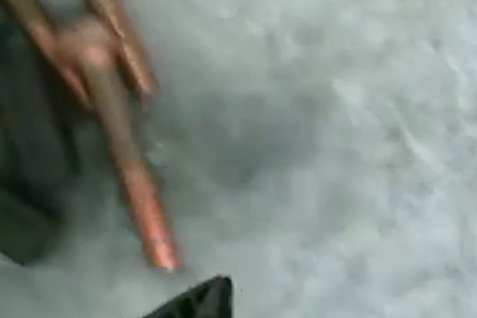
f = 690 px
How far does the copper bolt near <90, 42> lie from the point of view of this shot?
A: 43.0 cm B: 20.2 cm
B: 20.2 cm
